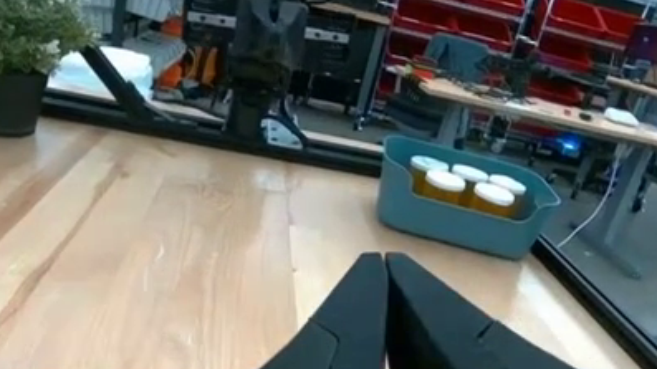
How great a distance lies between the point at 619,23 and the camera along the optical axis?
3.981 m

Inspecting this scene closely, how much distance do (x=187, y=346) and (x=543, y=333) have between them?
0.308 meters

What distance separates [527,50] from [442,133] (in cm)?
131.4

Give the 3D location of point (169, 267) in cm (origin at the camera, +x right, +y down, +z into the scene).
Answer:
(-12.9, 6.7, 43.4)

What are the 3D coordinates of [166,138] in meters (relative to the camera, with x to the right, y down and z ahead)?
(-0.219, -0.063, 0.722)

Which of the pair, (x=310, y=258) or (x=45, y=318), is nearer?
(x=45, y=318)

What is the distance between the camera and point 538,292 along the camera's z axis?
1.798ft

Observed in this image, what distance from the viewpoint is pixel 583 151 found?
161.02 inches

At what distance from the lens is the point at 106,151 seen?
63.4 cm

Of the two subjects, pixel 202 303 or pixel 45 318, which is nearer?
pixel 45 318

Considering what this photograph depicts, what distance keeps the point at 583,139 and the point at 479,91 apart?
1798 mm

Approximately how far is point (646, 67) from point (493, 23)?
1.129 metres

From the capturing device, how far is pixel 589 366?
43.8 centimetres

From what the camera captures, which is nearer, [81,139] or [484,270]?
[484,270]

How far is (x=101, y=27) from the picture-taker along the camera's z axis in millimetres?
2612

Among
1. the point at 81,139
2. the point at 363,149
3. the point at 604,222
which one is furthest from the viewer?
the point at 604,222

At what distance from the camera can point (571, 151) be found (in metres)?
4.162

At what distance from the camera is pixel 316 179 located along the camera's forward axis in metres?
0.711

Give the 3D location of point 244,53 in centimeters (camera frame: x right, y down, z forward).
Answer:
(-8.8, -13.7, 56.0)

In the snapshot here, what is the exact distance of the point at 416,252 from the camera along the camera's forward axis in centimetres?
56.9

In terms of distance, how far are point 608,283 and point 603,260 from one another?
326 mm

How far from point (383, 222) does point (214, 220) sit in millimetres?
194

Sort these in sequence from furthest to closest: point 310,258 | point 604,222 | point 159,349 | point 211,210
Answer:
point 604,222 → point 211,210 → point 310,258 → point 159,349
